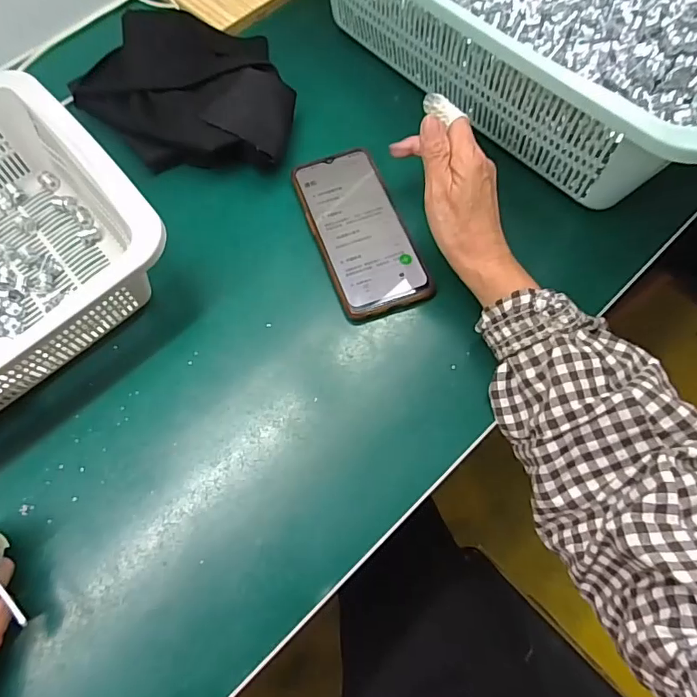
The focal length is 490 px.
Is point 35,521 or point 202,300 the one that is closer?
point 35,521

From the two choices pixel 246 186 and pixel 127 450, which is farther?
pixel 246 186

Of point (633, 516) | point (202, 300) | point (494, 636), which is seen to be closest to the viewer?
point (633, 516)

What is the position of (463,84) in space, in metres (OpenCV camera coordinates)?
(0.100, -0.234, 0.445)

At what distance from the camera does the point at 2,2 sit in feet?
1.804

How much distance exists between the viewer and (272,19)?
1.799ft

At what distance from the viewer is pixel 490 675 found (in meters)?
0.499

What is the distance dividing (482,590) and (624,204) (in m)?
0.415

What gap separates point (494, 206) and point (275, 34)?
34.8 centimetres

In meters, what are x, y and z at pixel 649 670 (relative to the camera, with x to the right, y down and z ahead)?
(0.163, 0.176, 0.277)

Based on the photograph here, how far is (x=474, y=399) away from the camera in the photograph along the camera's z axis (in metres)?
0.382

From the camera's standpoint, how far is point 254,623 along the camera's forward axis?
31.6 centimetres

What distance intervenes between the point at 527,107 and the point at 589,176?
7.5 centimetres

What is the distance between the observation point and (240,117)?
1.414ft

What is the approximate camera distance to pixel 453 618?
526 mm

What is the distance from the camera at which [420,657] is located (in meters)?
0.521

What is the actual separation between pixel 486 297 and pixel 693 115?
205 mm

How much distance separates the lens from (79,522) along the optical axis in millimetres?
336

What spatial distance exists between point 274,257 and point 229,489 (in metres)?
0.197

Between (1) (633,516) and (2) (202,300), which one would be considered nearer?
(1) (633,516)

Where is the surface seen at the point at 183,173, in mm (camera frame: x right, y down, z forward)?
(-159, -166, 456)

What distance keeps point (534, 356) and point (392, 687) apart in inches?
15.67

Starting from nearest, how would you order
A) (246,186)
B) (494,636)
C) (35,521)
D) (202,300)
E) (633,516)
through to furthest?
1. (633,516)
2. (35,521)
3. (202,300)
4. (246,186)
5. (494,636)
